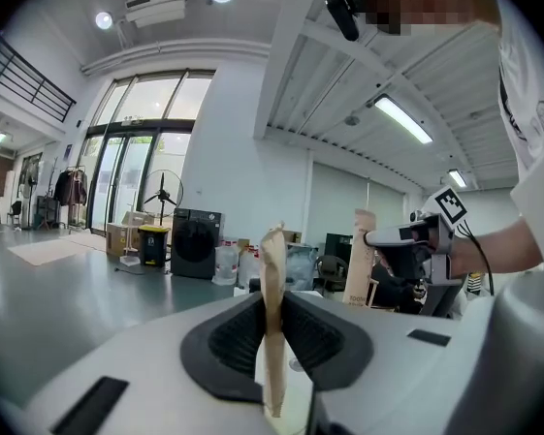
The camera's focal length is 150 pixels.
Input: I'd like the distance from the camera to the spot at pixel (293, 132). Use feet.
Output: 8.6
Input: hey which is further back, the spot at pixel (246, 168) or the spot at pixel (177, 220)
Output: spot at pixel (246, 168)
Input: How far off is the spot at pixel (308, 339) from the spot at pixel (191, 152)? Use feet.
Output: 9.6
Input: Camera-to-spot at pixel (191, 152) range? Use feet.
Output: 7.5
